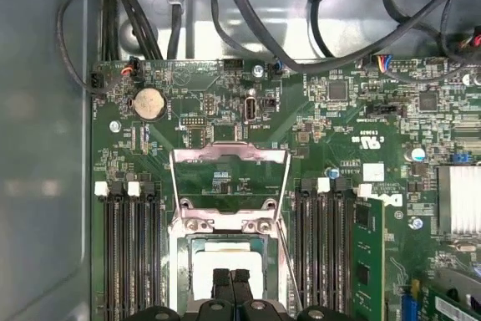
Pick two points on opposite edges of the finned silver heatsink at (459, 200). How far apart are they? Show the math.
Physical span ≈ 4.2 cm
Edges: (459, 165), (459, 234)
Apparent span = 234 - 165 = 69 px
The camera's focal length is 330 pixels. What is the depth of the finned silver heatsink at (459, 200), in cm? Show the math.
Depth = focal length × physical span / apparent span = 330 × 4.2 / 69 = 20.1 cm
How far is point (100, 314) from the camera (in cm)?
21.6
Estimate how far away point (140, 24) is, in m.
0.230
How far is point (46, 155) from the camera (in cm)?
16.8
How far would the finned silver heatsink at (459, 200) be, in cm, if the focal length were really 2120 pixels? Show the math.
Depth = focal length × physical span / apparent span = 2120 × 4.2 / 69 = 129.0 cm
